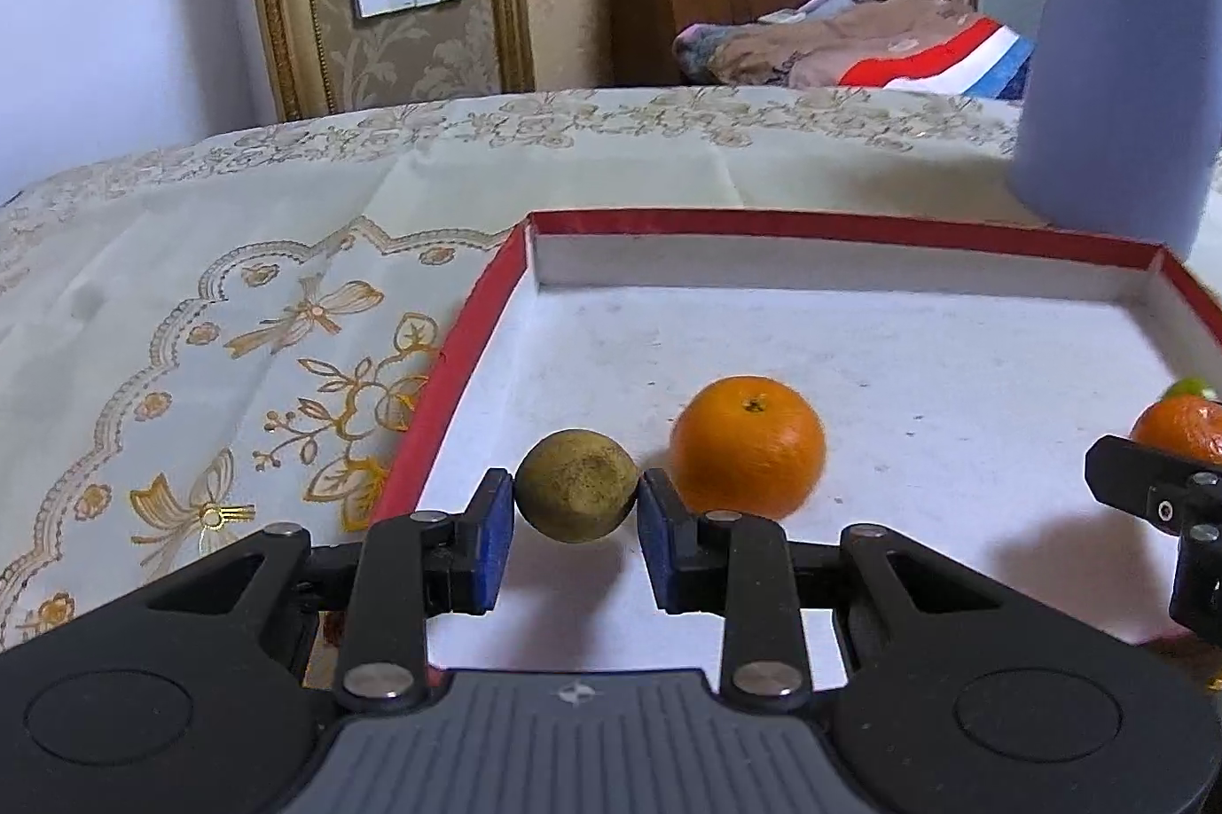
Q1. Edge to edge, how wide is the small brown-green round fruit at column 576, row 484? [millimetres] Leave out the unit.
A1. 26

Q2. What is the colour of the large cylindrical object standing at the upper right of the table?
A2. Pale bluish purple

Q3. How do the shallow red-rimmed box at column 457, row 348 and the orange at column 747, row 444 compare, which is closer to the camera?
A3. orange

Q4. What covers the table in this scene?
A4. The table is covered with a pale cloth decorated with floral and bow patterns.

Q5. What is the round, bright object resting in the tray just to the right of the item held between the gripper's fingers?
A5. An orange citrus fruit

